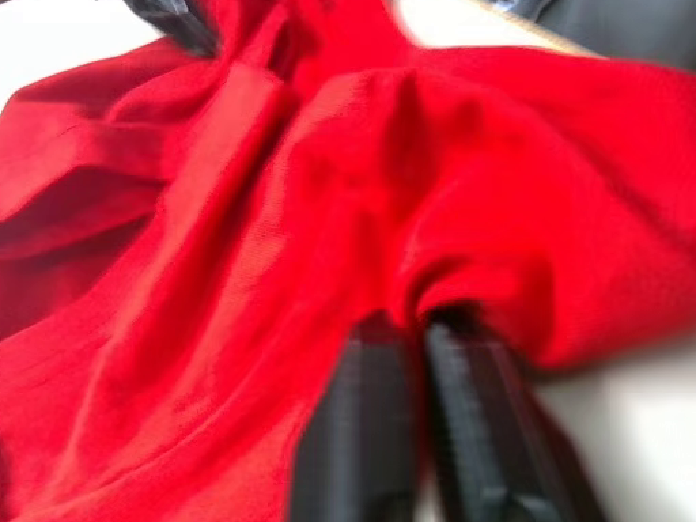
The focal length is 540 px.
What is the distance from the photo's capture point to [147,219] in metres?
0.172

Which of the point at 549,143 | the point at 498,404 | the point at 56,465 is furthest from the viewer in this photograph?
the point at 56,465

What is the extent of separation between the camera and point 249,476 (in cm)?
9.9

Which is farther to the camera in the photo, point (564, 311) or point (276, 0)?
point (276, 0)

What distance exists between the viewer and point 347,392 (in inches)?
2.62

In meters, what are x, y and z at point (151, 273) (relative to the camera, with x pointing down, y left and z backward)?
(0.003, 0.051, -0.139)

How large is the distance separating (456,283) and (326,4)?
13.3cm

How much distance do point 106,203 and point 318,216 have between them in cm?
8.9

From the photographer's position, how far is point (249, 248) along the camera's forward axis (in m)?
0.121

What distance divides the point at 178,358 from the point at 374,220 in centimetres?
5.9

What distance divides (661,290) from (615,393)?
2.5cm

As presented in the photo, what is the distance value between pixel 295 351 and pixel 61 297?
10.2cm

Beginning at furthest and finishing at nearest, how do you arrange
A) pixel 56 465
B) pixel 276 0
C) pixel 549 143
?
1. pixel 276 0
2. pixel 56 465
3. pixel 549 143

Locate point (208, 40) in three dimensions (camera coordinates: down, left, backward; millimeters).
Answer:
(-80, 51, -196)

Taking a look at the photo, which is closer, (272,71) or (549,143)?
(549,143)

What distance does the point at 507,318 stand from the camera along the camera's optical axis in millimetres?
82

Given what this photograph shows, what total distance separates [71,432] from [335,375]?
99 mm

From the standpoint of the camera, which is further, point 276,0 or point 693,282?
point 276,0

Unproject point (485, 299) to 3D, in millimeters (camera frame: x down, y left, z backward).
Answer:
(6, -21, -82)

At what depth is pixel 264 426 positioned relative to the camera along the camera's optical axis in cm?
10.4

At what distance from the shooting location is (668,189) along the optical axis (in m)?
0.083

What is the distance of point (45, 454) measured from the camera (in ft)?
0.451

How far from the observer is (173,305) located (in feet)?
0.432
